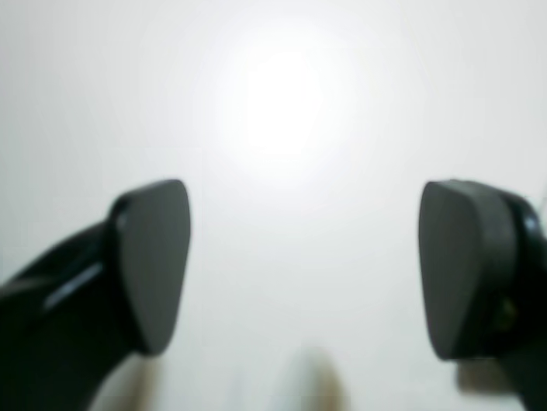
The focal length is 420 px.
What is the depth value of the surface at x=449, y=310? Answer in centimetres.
About 8.1 centimetres.
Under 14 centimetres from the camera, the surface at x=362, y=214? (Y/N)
N.
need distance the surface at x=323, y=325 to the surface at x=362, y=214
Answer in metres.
About 0.053 metres.
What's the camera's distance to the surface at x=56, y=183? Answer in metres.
About 0.179 metres.
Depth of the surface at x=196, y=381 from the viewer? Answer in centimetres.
About 16.3 centimetres.
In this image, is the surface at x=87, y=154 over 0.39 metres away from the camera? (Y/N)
N.
